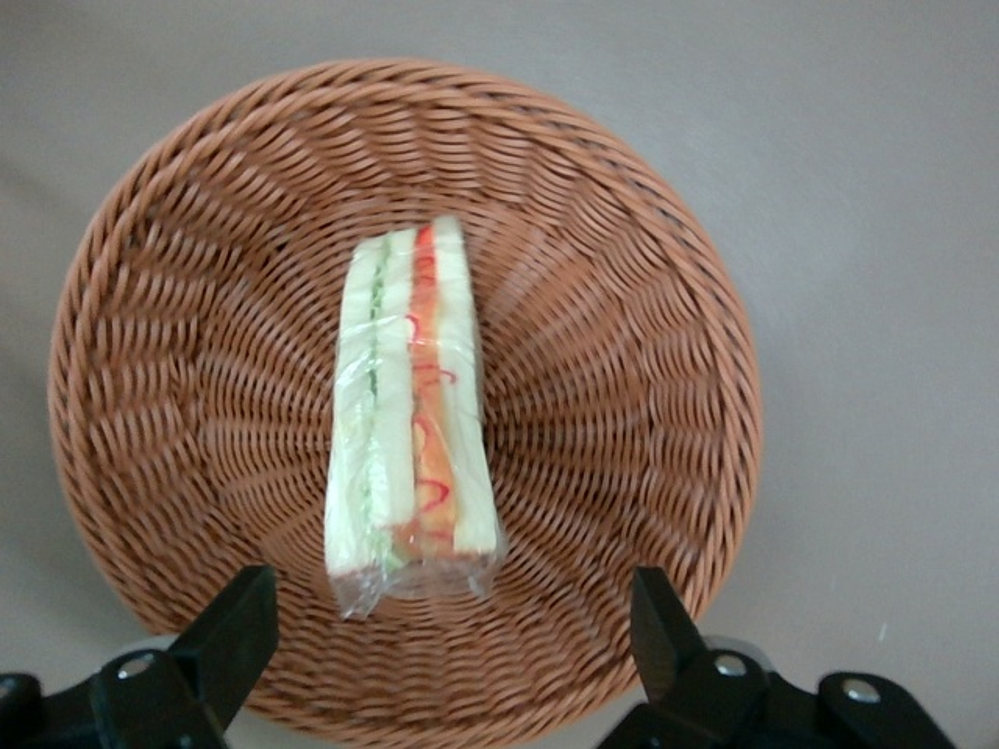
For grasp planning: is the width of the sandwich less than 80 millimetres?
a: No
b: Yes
b
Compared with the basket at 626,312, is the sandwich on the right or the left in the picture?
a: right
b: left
b
